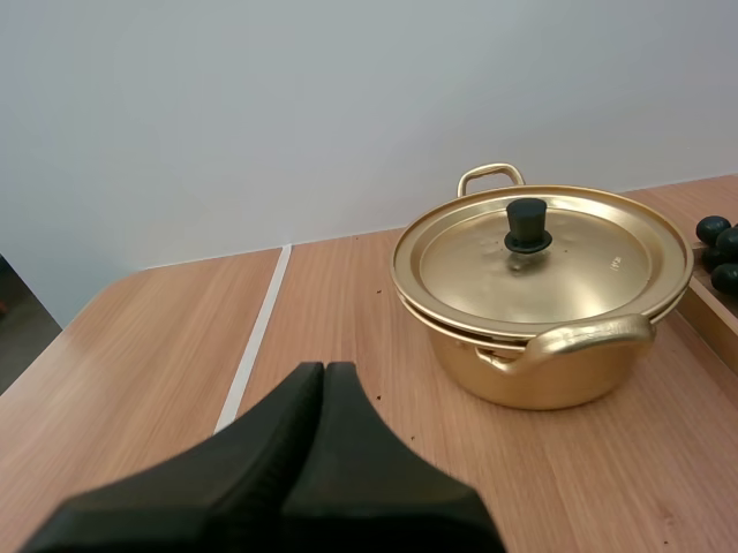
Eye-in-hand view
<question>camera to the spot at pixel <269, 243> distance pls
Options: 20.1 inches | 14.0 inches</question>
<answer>20.1 inches</answer>
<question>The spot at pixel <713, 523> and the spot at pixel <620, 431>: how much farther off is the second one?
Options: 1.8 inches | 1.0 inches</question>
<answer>1.8 inches</answer>
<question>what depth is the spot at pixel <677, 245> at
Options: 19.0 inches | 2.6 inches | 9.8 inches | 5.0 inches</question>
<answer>9.8 inches</answer>
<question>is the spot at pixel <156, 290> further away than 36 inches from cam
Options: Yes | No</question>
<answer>No</answer>
